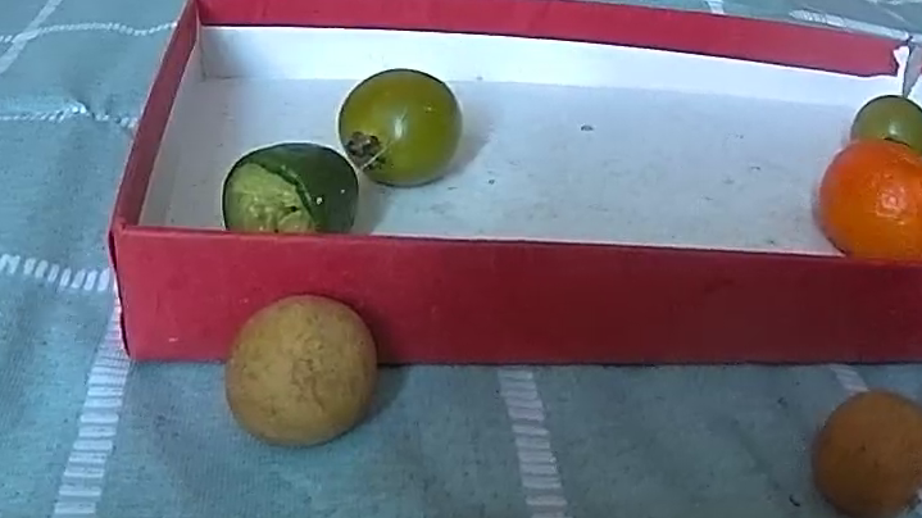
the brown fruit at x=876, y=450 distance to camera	17 cm.
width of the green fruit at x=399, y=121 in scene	3 cm.
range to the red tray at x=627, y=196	28 cm.
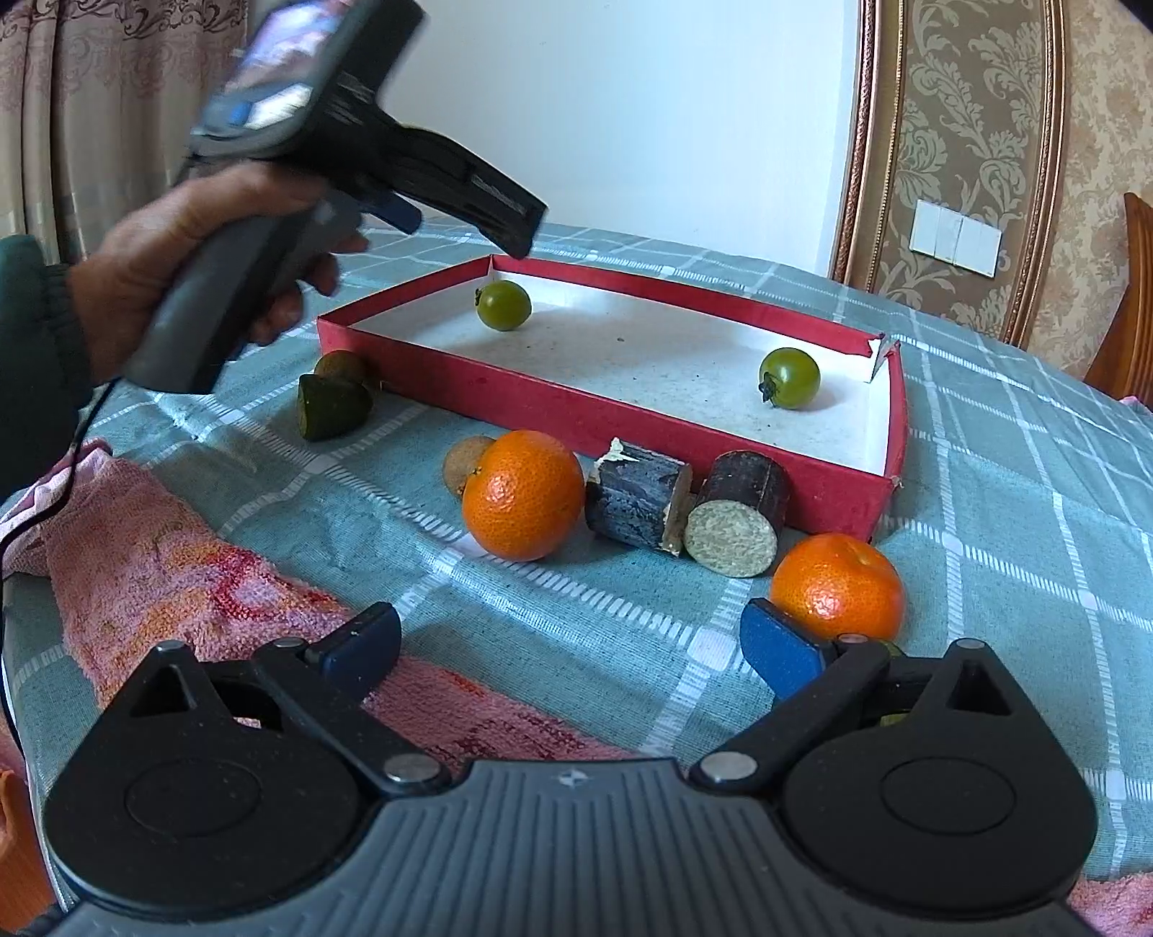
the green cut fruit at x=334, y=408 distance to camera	24 cm.
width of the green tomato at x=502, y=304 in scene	3 cm.
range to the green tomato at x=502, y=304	32 cm.
